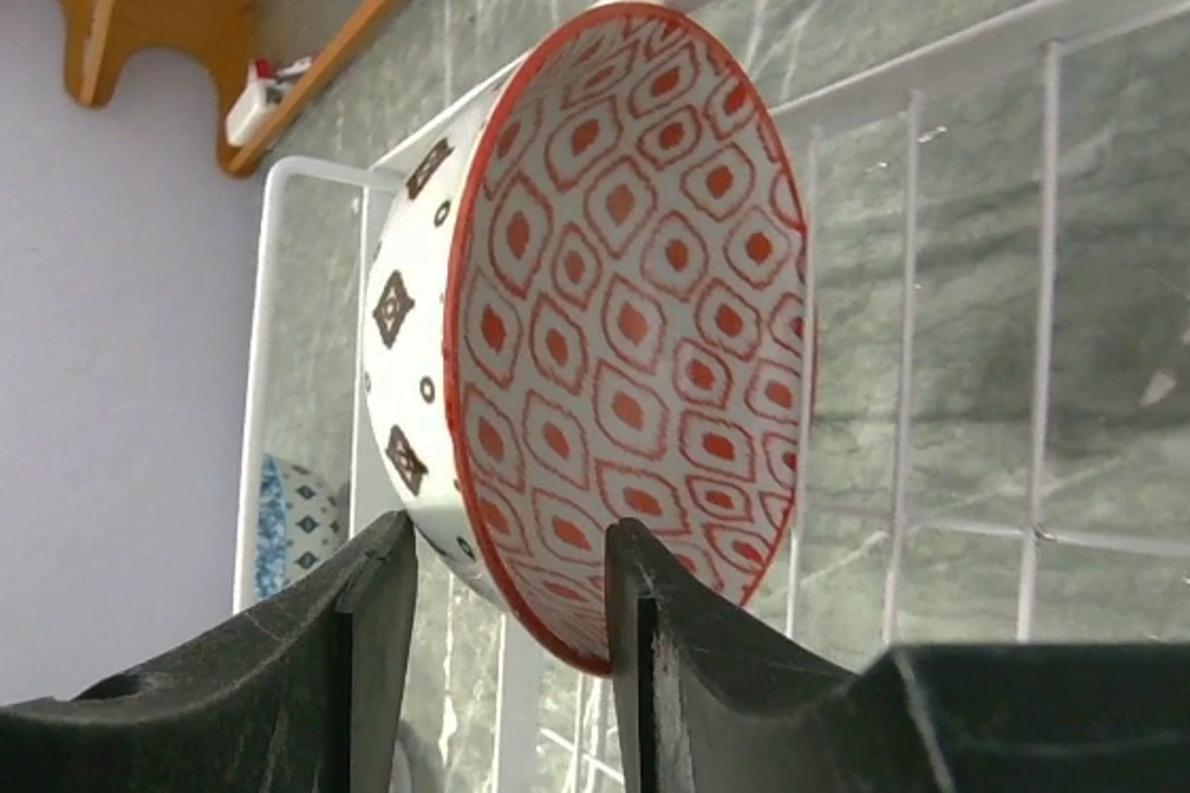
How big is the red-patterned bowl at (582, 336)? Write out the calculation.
True size ≈ 10.5 cm
Opposite edges: (576, 664), (589, 9)
Size in pixels = √((589 − 576)² + (664 − 9)²) = 655 px
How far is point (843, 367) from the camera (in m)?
0.233
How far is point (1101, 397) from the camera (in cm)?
17.6
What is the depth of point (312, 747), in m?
0.079
